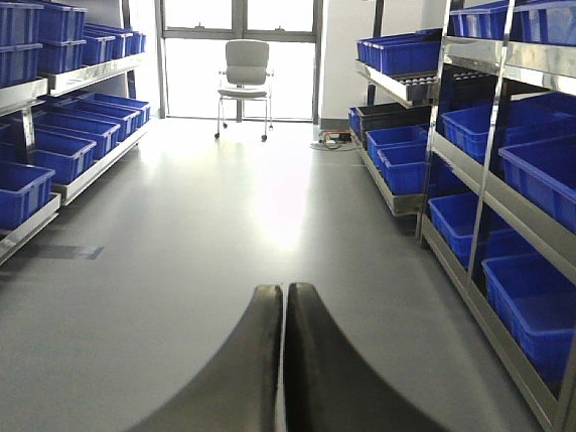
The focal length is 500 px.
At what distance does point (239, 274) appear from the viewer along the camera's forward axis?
7.105 ft

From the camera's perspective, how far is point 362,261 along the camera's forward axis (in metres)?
2.32

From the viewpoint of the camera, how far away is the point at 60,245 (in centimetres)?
233.8

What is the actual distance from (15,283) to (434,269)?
5.699 ft

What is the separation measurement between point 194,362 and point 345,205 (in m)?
1.63

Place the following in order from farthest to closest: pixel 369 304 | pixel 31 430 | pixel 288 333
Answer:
pixel 369 304, pixel 31 430, pixel 288 333

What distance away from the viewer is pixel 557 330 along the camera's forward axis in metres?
1.30

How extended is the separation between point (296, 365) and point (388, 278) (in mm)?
2133

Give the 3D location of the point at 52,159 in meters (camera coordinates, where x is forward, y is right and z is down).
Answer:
(2.497, -1.179, -0.284)

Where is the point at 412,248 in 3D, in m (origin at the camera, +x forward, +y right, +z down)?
(2.421, 0.600, 0.155)

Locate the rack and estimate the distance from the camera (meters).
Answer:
(497,191), 1.552 meters

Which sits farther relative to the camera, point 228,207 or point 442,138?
point 228,207

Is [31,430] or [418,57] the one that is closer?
[31,430]

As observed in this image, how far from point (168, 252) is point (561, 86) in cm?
173.7

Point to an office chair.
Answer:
(245,77)

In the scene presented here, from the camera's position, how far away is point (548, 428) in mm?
1247

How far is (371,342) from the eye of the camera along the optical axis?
5.746 ft

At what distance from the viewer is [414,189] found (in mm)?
2496

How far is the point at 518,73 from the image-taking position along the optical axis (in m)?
1.40
